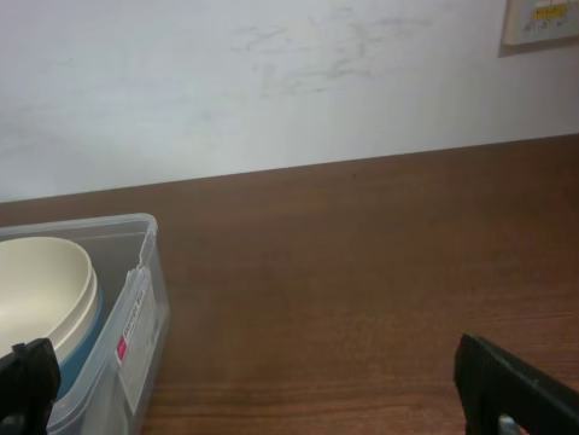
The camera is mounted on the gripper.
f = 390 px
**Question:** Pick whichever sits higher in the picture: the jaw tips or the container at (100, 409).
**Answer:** The jaw tips.

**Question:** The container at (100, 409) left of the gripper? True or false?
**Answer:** true

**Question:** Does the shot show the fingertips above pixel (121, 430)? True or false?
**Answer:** True.

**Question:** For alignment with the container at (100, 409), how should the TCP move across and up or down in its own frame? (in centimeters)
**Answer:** 7.9 cm left and 11.0 cm down.

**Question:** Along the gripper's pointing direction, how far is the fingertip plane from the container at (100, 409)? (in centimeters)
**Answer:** 7.5 cm forward.

